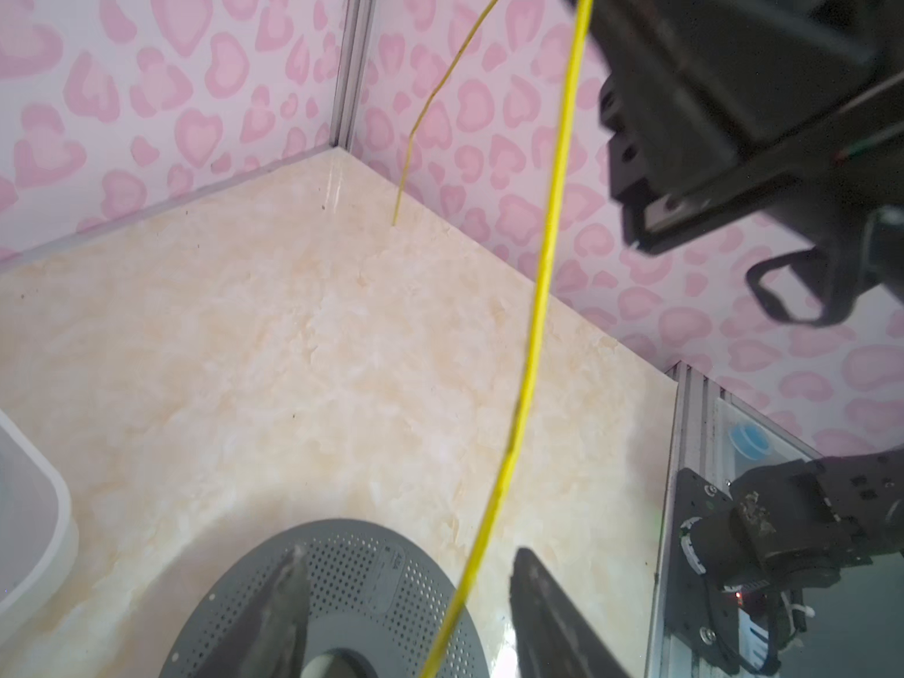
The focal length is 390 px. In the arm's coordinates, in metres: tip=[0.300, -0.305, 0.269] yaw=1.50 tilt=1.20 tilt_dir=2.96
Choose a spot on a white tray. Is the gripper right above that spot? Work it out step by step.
White tray: at (14, 566)
Spot straight below the gripper: (301, 666)
Offset right in the picture ≈ -0.202 m
Offset up in the picture ≈ 0.049 m
Picture right, in the arm's axes = (cos(yaw), sin(yaw)) = (cos(1.50), sin(1.50)) = (0.071, 0.997)
Picture up, in the arm's axes = (-sin(yaw), cos(yaw)) = (-0.997, 0.071)
Move = offset right · picture right + offset up · picture up = -0.202 · (0.071, 0.997) + 0.049 · (-0.997, 0.071) = (-0.063, -0.198) m
New position = tip + move = (0.300, -0.305) + (-0.063, -0.198) = (0.237, -0.503) m
Distance to move = √((-0.063)² + (-0.198)²) = 0.208 m
Lined up (within 0.02 m)? 0.208 ≥ 0.02, so no
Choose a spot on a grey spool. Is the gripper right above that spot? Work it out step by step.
Grey spool: at (381, 592)
Spot straight below the gripper: (301, 666)
Offset right in the picture ≈ 0.042 m
Offset up in the picture ≈ 0.034 m
Picture right, in the arm's axes = (cos(yaw), sin(yaw)) = (cos(1.50), sin(1.50)) = (0.071, 0.997)
Picture up, in the arm's axes = (-sin(yaw), cos(yaw)) = (-0.997, 0.071)
Move = offset right · picture right + offset up · picture up = 0.042 · (0.071, 0.997) + 0.034 · (-0.997, 0.071) = (-0.031, 0.044) m
New position = tip + move = (0.300, -0.305) + (-0.031, 0.044) = (0.269, -0.261) m
Distance to move = √((-0.031)² + 0.044²) = 0.054 m
Lined up (within 0.02 m)? 0.054 ≥ 0.02, so no
